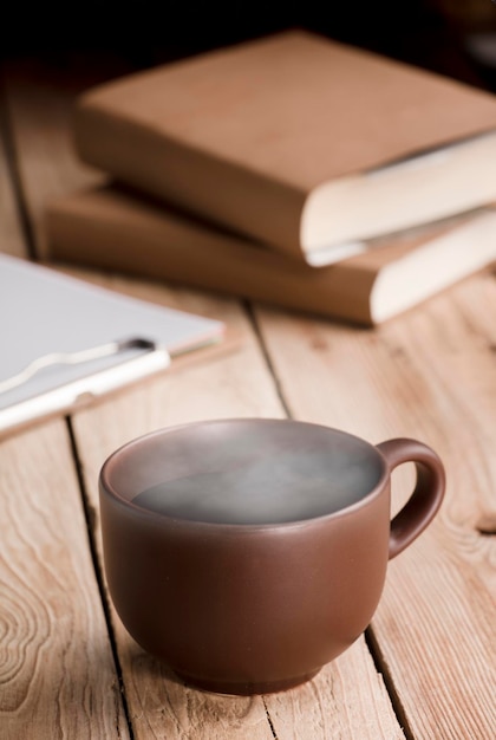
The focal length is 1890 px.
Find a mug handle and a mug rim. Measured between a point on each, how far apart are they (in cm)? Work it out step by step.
Mug handle: pixel (421, 492), depth ≈ 63.8 cm
Mug rim: pixel (235, 525), depth ≈ 56.6 cm
Gap across the image ≈ 6.2 cm
Depth gap = 63.8 - 56.6 = 7.2 cm
Straight-line distance = sqrt(gap across the image^2 + depth gap^2) = sqrt(6.2^2 + 7.2^2) = 9.5 cm
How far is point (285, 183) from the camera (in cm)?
93.7
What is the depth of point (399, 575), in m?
0.696
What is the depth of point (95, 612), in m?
0.672
